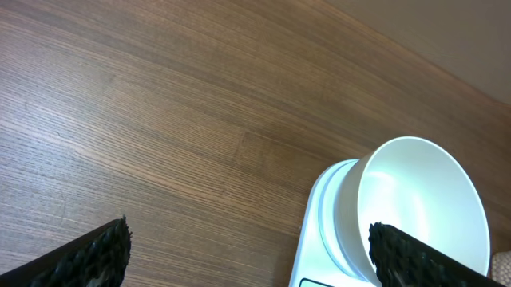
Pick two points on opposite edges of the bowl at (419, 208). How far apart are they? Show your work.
Actual size ≈ 16.4 cm
Opposite edges: (334, 216), (480, 202)
Size in pixels = sqrt((480 - 334)^2 + (216 - 202)^2) = 147 px
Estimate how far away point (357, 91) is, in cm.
41.1
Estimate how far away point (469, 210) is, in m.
0.28
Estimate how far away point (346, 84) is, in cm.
40.6
